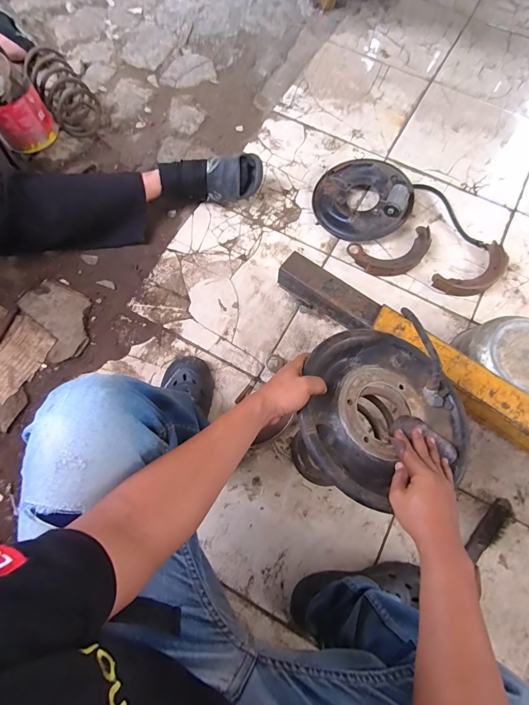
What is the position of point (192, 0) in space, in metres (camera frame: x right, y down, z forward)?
(-0.268, -1.311, 1.313)

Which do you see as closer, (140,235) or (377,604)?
(377,604)

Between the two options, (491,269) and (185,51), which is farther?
(185,51)

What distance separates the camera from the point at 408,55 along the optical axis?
122.9 centimetres

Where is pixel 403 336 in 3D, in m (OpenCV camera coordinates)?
(0.280, -0.033, 0.713)

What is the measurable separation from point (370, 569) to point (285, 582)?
0.169m

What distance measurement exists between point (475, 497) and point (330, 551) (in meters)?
0.344

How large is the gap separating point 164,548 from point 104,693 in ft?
0.369

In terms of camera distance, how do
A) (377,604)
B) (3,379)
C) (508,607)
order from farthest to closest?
(3,379) > (508,607) > (377,604)

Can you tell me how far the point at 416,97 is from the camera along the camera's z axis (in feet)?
3.819

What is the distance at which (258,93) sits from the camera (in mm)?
1158

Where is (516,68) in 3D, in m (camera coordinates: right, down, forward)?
(0.867, -0.979, 1.214)

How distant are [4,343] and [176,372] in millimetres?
425

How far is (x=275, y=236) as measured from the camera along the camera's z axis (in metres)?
0.991

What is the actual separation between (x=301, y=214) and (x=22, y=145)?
83.1cm

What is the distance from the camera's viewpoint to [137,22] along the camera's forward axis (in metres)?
1.287

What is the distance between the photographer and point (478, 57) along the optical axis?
1228 mm

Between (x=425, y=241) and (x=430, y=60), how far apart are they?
77.8cm

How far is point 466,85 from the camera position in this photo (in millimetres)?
1185

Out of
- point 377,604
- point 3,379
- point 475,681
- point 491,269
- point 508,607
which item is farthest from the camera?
point 491,269

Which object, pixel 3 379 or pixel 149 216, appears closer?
pixel 3 379

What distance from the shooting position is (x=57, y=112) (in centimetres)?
101.8

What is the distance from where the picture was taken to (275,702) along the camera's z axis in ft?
1.148
